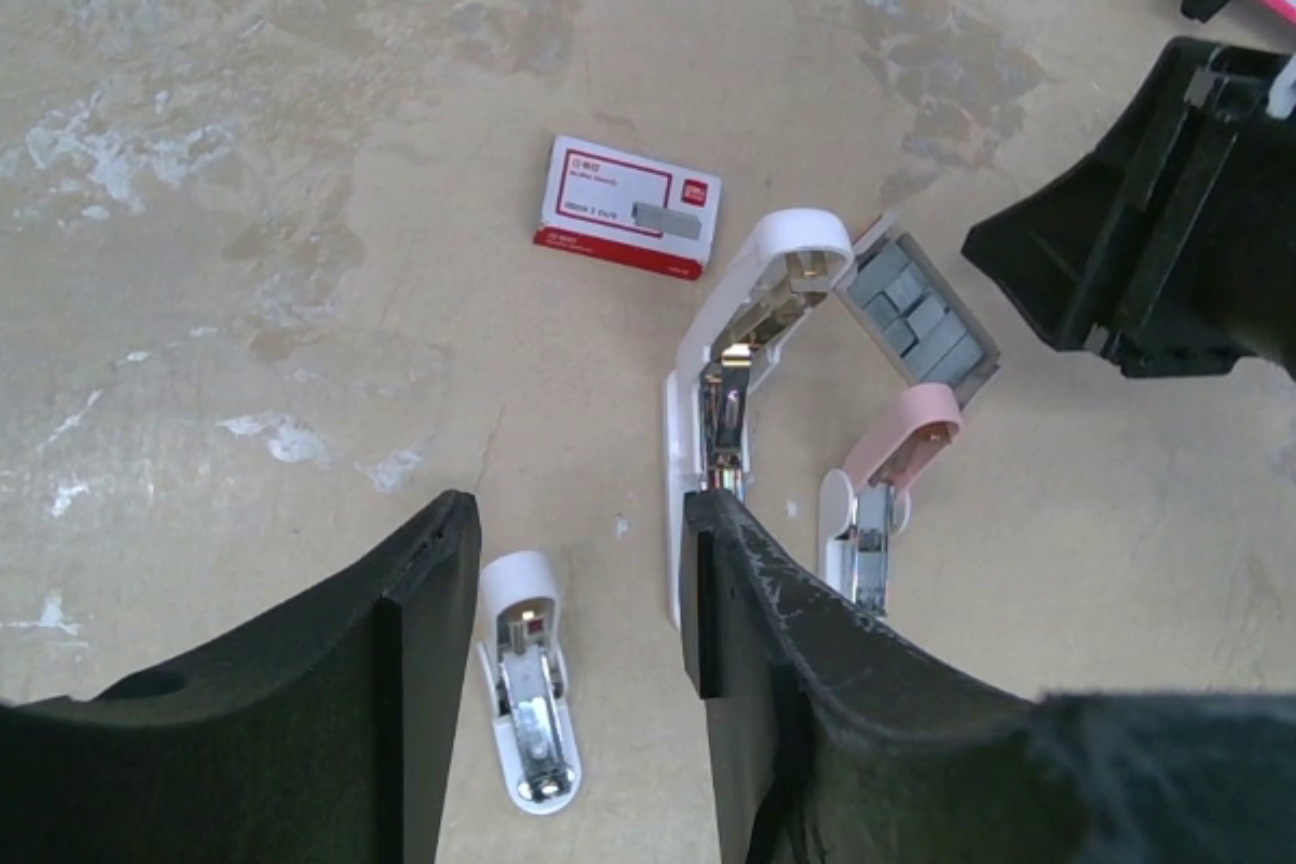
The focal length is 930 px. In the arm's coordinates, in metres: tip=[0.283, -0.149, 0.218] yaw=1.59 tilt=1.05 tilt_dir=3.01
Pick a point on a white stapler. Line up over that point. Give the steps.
White stapler: pixel (770, 260)
Going straight down, the gripper lands at: (473, 527)
Error right in the picture ~ 0.072 m
Error up in the picture ~ 0.075 m
Picture right, in the arm's axes = (cos(yaw), sin(yaw)) = (cos(1.59), sin(1.59)) = (-0.019, 1.000)
Picture up, in the arm's axes = (-sin(yaw), cos(yaw)) = (-1.000, -0.019)
Move = error right * picture right + error up * picture up = 0.072 * (-0.019, 1.000) + 0.075 * (-1.000, -0.019) = (-0.076, 0.071) m
Goal = tip + move = (0.283, -0.149) + (-0.076, 0.071) = (0.207, -0.078) m
Distance to move = sqrt((-0.076)**2 + 0.071**2) = 0.104 m
Lined up to begin with (within 0.02 m)? 0.104 >= 0.02, so no
